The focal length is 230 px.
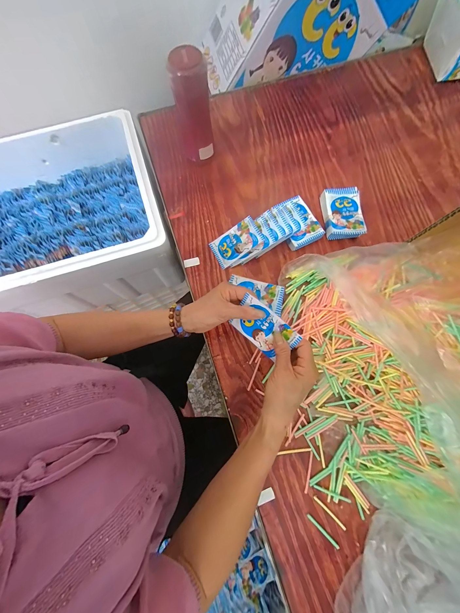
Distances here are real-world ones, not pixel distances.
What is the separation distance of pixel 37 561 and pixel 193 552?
19.9 centimetres

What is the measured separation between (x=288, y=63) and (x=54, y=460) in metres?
0.914

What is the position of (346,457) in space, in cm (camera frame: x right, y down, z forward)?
(19.3, 24.9, 38.2)

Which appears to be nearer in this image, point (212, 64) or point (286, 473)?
point (286, 473)

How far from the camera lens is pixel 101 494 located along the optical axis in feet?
0.636

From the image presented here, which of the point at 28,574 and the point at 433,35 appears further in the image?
the point at 433,35

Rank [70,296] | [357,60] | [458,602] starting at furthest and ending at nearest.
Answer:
[357,60] > [70,296] > [458,602]

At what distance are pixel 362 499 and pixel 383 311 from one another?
0.305m

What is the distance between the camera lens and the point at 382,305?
1.256ft

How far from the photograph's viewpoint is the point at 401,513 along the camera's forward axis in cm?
32.8

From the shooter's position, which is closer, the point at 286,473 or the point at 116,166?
the point at 286,473

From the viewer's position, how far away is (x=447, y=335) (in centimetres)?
36.3

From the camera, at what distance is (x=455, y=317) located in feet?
1.218

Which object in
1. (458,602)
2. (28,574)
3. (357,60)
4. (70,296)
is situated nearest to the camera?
(28,574)

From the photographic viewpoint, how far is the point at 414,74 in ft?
2.046

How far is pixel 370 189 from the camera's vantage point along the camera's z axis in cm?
51.9

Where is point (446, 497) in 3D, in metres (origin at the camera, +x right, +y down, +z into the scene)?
(0.316, 0.279, 0.339)

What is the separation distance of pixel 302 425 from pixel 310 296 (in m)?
0.235

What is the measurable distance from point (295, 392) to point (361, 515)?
10.46 inches

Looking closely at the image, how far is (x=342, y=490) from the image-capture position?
384 mm

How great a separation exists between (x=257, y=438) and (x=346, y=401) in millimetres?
194

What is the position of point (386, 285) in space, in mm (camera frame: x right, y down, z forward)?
(273, -36, 404)

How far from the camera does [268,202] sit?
528 mm
